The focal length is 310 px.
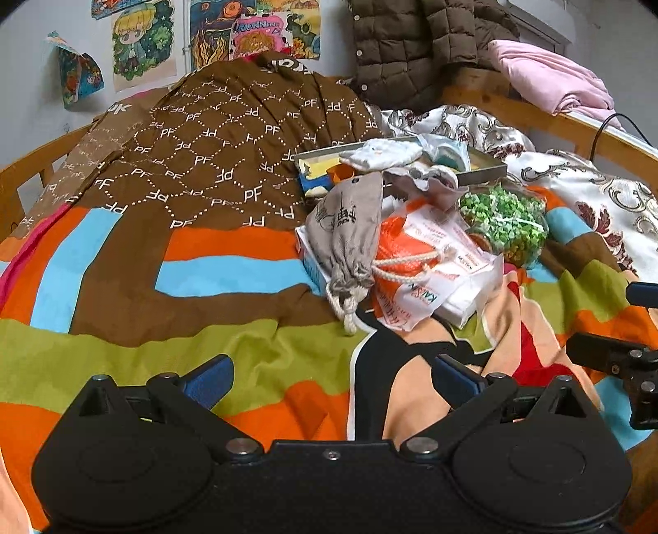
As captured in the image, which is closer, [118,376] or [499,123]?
[118,376]

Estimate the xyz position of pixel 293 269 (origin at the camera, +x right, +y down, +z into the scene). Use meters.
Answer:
(-0.045, -0.015, 0.350)

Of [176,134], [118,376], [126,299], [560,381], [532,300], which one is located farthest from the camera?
[176,134]

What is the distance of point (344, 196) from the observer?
0.314 metres

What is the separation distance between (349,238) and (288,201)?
0.754 feet

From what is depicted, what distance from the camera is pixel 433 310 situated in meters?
0.251

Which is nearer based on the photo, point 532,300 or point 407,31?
point 532,300

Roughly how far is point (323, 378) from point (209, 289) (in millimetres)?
153

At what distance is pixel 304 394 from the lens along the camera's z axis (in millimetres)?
187

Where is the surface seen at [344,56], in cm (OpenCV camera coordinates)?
(4.9, -97.4, 106.7)

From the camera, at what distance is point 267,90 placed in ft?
2.196

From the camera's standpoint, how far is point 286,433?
0.176 meters

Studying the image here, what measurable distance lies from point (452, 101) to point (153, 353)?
3.112 feet

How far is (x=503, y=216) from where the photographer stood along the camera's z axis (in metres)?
0.366

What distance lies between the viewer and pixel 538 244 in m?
0.337

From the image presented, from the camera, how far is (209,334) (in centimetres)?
21.8

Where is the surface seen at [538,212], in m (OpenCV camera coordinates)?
(0.285, -0.096, 0.351)

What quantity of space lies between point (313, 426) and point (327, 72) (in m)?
1.346

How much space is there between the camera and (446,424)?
67mm

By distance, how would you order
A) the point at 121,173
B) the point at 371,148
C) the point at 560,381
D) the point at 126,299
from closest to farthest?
the point at 560,381, the point at 126,299, the point at 121,173, the point at 371,148

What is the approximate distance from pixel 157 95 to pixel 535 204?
107.7 cm

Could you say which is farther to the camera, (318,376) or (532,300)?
(532,300)

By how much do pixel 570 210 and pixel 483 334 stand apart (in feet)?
0.918
